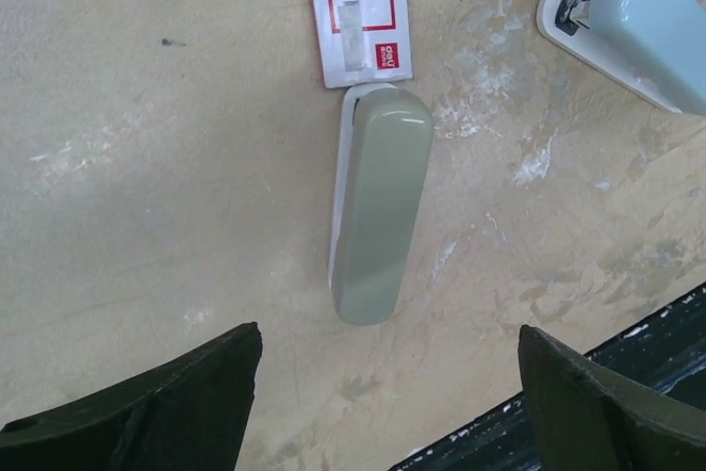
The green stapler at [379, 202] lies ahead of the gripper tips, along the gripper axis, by 2 inches.
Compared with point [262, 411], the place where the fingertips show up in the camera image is higher.
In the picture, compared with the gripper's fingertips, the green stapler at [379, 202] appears higher.
